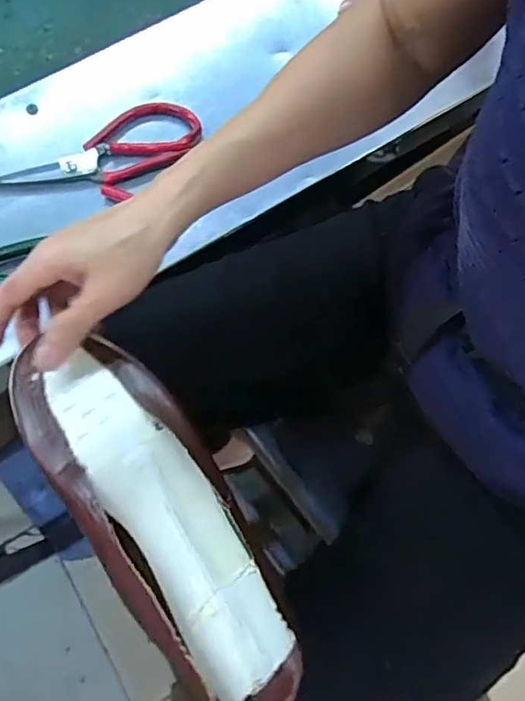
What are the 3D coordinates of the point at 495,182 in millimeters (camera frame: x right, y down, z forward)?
(91, -69, 222)

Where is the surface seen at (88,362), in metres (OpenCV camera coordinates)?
(-0.112, 0.004, 0.348)

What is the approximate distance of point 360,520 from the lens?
0.511 meters

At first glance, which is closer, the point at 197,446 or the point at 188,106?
the point at 197,446

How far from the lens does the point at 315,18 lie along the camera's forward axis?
54.3 cm

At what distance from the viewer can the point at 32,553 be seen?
0.872 meters

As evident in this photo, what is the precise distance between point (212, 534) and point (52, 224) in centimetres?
30.1

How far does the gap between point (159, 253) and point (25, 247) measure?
186 mm

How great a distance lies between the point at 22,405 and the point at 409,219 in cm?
32.3

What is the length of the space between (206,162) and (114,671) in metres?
1.114

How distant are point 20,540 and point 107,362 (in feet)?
3.139

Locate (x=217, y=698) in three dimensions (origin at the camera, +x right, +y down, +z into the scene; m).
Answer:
(-0.025, 0.170, 0.304)

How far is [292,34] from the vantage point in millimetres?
535

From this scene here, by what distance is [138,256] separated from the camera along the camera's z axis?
32.9cm

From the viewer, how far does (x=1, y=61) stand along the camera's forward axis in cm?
52.5

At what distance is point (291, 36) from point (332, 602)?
52.2 cm

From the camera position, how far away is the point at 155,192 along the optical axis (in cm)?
32.7

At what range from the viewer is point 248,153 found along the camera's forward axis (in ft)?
1.109

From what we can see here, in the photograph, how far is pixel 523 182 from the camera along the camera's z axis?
0.210 m
